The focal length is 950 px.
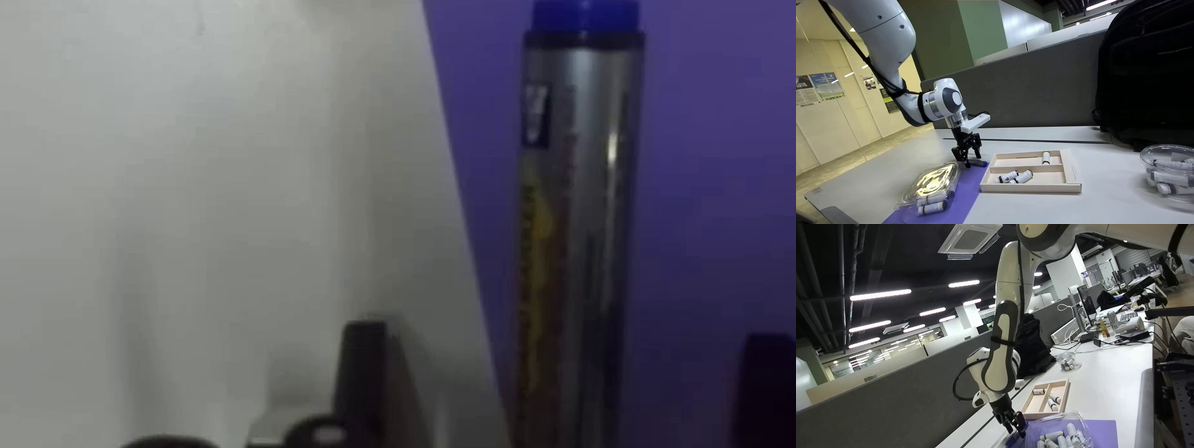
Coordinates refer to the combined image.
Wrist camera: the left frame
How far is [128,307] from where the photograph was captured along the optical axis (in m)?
0.171

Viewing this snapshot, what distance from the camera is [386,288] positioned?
0.170 meters

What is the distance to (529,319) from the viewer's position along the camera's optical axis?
15.5 cm

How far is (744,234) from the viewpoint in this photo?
168mm

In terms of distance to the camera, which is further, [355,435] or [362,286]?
[362,286]

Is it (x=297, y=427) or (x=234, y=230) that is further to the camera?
(x=234, y=230)

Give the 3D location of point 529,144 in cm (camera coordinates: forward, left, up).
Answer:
(15.0, -2.1, 1.3)

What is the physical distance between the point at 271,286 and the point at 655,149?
2.83 inches

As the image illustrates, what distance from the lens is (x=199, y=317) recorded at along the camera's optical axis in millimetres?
171

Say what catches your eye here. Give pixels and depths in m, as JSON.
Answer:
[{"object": "marker", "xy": [579, 295], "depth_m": 0.150}]

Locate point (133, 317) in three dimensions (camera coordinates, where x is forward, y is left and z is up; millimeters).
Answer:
(171, 48, -17)

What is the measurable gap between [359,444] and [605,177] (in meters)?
0.058

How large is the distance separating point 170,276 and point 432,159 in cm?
5.2

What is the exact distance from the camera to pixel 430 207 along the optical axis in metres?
0.167

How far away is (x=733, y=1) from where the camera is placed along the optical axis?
16.1 centimetres

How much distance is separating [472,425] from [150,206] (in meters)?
0.071

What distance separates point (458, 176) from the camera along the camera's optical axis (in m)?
0.166
